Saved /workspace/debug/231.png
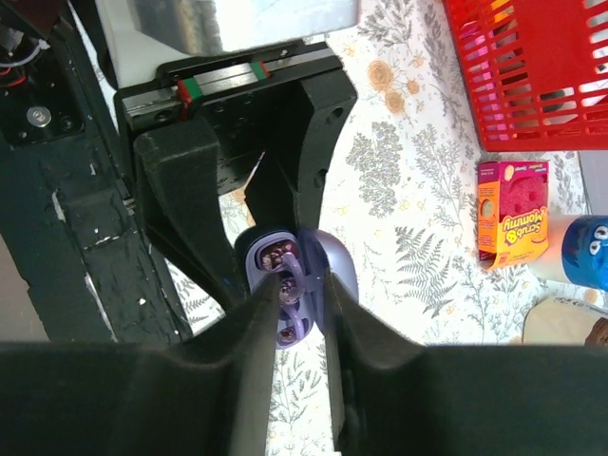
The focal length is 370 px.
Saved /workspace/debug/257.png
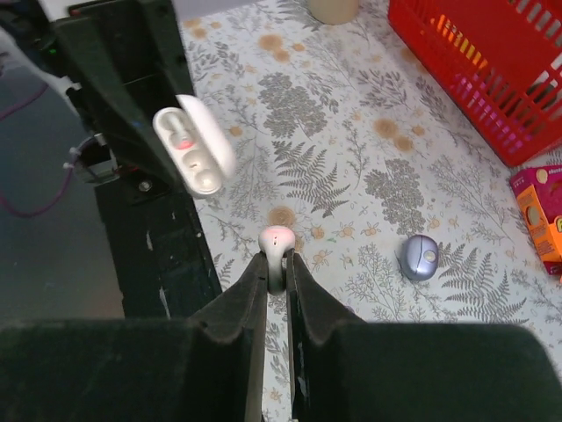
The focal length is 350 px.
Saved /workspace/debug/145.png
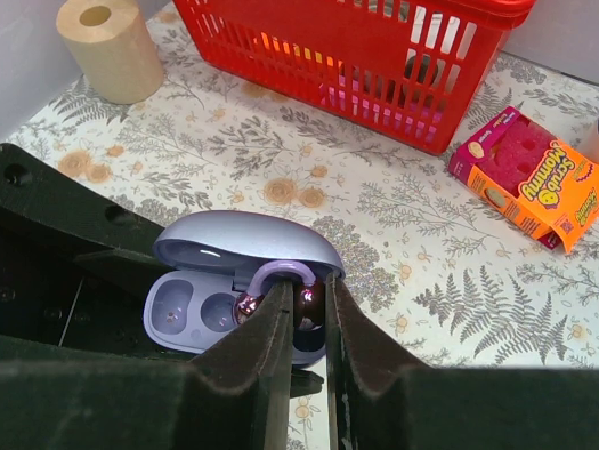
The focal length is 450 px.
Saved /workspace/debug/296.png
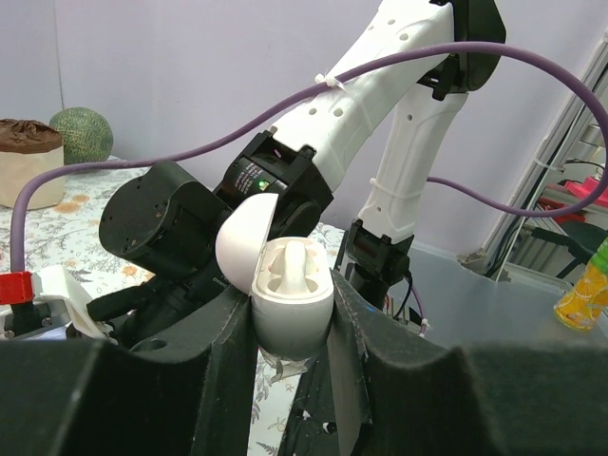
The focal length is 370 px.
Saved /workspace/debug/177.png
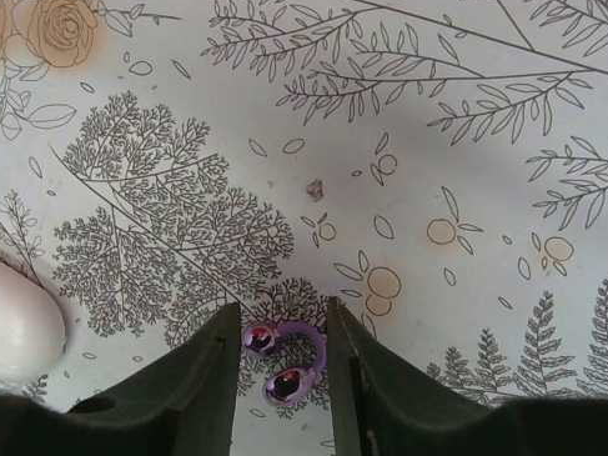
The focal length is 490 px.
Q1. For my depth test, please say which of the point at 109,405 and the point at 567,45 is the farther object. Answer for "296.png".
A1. the point at 567,45

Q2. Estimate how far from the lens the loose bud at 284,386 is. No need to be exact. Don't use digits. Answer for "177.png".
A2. one hundred sixty-five millimetres

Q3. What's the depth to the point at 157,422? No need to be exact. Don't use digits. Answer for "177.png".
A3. sixty millimetres

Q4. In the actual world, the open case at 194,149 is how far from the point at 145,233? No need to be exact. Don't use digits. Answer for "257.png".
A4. three hundred eighteen millimetres

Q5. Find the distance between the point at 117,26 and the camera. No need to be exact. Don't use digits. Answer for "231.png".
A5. ninety-two millimetres

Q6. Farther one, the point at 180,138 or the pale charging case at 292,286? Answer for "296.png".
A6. the point at 180,138

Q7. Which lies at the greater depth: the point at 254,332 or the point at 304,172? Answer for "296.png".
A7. the point at 304,172

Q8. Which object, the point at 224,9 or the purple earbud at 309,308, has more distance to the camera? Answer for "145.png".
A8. the point at 224,9

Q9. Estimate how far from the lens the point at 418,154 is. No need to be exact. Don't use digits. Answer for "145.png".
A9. five hundred sixty-six millimetres

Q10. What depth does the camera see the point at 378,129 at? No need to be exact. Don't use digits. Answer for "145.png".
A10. five hundred seventy-six millimetres

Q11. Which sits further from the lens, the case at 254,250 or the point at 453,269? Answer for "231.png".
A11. the point at 453,269

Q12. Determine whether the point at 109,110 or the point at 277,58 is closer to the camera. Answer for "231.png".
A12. the point at 277,58

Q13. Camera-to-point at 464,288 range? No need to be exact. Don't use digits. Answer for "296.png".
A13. seven hundred ten millimetres

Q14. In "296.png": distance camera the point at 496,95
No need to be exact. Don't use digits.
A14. six hundred seventy millimetres

